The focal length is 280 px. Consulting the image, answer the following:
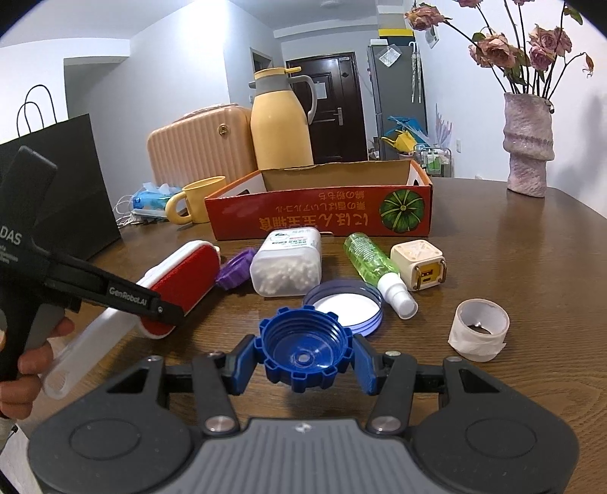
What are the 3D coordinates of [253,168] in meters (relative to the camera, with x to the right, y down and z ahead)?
(-0.127, -0.261, 0.657)

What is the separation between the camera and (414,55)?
7.024 feet

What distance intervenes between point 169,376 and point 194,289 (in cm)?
18.7

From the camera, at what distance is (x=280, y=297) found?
0.905 feet

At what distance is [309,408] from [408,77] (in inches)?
128.45

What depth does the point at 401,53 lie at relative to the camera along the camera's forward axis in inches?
85.94

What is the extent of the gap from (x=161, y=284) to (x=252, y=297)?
0.095 metres

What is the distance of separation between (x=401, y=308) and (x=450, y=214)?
29.6 centimetres

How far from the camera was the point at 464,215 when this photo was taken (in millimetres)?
408

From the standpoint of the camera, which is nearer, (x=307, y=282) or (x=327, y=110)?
(x=307, y=282)

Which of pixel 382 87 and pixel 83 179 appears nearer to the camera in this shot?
pixel 83 179

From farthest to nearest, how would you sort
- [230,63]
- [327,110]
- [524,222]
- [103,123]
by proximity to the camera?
[327,110] → [103,123] → [230,63] → [524,222]

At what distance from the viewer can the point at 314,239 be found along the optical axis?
28.8cm

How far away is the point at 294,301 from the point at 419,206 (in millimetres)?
200

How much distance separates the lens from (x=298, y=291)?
26.7 centimetres

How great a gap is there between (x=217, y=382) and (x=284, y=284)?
0.624 feet

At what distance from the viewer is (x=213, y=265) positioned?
286 mm

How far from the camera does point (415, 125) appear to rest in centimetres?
230.9

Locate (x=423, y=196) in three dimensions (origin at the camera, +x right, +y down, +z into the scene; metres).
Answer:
(0.149, -0.097, 0.321)

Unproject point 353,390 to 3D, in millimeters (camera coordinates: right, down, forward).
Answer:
(32, 76, 173)

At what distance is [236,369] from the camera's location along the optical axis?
9.9 cm

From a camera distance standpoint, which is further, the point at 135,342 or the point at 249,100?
the point at 249,100

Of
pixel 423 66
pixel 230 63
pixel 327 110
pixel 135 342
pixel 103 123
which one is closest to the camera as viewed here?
pixel 135 342
